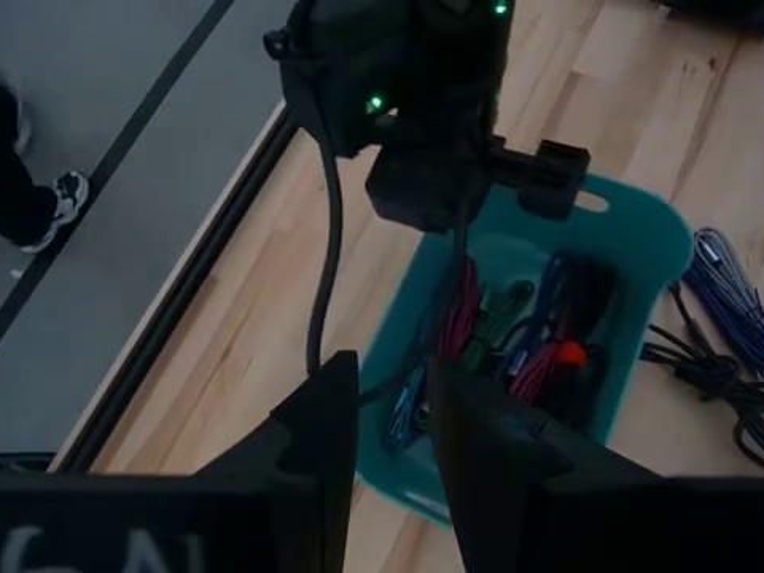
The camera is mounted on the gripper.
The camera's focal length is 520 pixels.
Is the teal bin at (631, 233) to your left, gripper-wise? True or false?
false
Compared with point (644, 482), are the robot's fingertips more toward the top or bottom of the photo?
The robot's fingertips are nearer the top of the photo than point (644, 482).
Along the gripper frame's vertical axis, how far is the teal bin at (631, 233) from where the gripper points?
The gripper should go 3.9 centimeters down.
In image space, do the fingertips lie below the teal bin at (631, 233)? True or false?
True.
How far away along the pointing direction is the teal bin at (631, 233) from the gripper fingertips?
29.9 centimeters or so.
